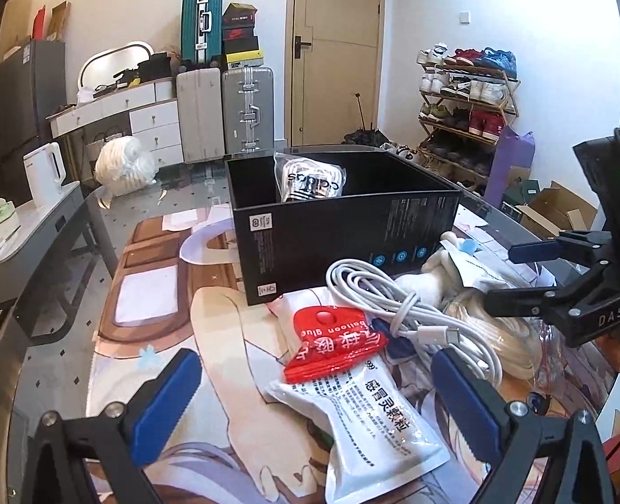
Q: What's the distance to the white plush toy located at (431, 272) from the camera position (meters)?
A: Estimated at 0.195 m.
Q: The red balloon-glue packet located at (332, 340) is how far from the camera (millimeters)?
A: The camera is 137 mm from the red balloon-glue packet located at (332, 340).
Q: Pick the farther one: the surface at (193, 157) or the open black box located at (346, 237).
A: My answer is the surface at (193, 157).
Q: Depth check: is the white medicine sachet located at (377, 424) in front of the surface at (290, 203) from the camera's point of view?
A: yep
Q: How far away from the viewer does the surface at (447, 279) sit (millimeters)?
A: Approximately 185 mm.
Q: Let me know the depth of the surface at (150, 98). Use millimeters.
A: About 1379 mm.
